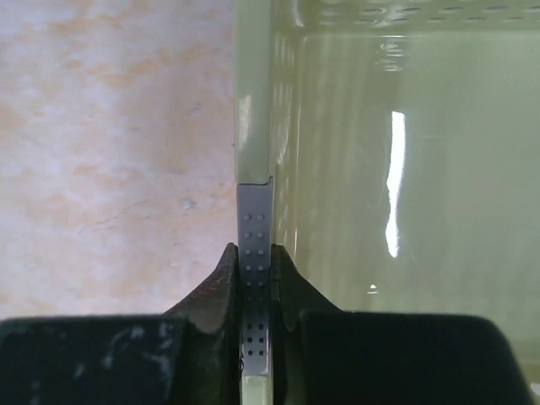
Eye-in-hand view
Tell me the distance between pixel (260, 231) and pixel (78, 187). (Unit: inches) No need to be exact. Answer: Around 8 in, point to point.
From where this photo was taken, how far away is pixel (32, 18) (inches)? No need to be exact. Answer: 8 in.
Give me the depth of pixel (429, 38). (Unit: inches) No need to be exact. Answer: 7 in.
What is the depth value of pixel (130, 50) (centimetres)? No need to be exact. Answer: Close to 20 cm.
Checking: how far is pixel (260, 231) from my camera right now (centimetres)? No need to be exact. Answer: I'd estimate 11 cm.
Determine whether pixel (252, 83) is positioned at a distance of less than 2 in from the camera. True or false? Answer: false
